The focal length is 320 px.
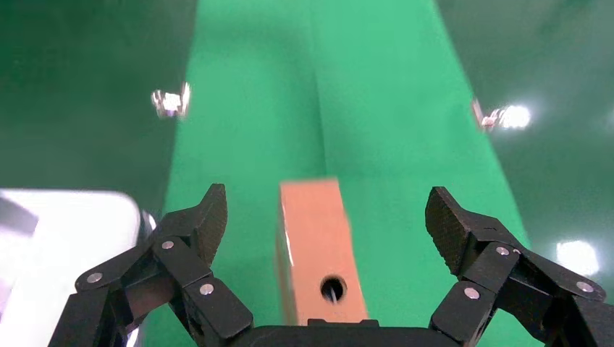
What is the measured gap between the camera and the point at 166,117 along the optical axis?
2.100 ft

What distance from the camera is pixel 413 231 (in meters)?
0.530

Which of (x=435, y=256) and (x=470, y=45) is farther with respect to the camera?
(x=470, y=45)

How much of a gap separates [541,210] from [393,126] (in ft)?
0.996

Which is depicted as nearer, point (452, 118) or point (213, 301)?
point (213, 301)

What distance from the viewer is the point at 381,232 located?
1.738 feet

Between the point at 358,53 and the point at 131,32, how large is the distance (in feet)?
1.798

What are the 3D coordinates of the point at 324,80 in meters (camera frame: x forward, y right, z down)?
(0.688, 0.032, -0.211)

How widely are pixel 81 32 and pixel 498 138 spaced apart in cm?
97.7

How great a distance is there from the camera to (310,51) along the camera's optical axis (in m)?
0.729

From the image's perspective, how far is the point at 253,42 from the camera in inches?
29.11

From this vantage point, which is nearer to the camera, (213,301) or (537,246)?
(213,301)

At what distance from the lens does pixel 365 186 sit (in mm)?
570

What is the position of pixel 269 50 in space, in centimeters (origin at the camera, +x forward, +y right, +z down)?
(72.9, -9.1, -29.4)

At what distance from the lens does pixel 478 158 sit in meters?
0.602

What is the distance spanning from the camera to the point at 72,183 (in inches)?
22.57

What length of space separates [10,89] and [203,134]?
449mm

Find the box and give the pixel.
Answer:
(315, 253)
